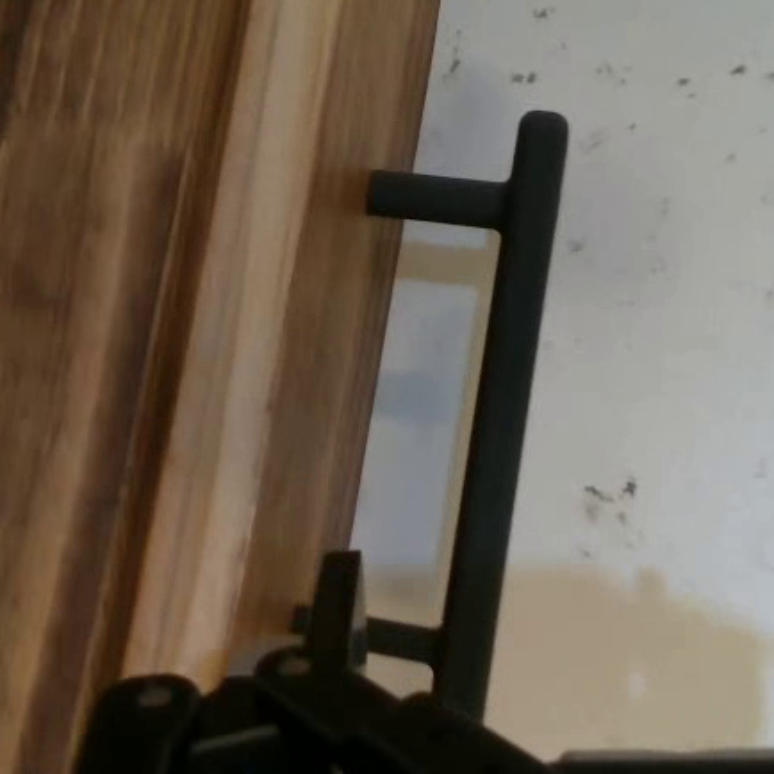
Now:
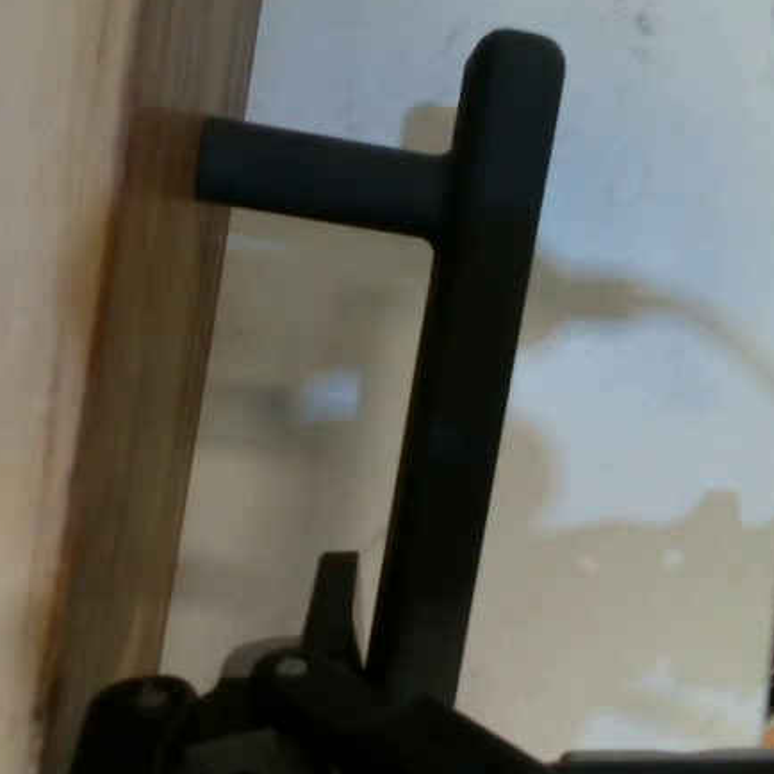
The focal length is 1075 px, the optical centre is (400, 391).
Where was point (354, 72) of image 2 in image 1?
out of view
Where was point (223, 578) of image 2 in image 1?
out of view
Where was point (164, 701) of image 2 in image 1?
on the gripper
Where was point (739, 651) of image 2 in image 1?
out of view
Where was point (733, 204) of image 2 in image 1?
out of view
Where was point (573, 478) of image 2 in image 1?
out of view
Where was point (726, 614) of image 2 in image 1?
out of view
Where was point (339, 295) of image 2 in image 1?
out of view
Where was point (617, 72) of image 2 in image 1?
out of view
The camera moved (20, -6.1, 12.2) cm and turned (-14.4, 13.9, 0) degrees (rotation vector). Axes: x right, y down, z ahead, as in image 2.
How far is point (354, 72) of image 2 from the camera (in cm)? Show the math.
In image 1: out of view, so can't triangulate
Depth by eye: about 23.9 cm
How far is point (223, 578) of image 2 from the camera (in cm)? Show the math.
In image 1: out of view, so can't triangulate
Depth by eye: about 24.7 cm
